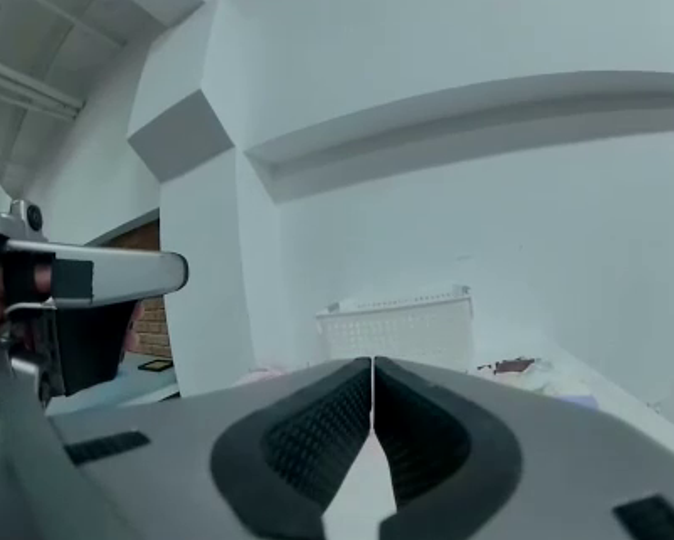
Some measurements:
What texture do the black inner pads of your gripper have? They have a raised, grid-like texture of small bumps.
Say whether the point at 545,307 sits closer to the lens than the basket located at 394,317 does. No
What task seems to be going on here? Possibly picking up or sorting items on a table
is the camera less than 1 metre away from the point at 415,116 Yes
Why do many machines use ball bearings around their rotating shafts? Ball bearings reduce friction so the shaft can turn smoothly with less wear.
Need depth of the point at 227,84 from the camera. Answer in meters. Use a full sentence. The distance between the lens and the point at 227,84 is 0.671 metres.
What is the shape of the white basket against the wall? Roughly rectangular
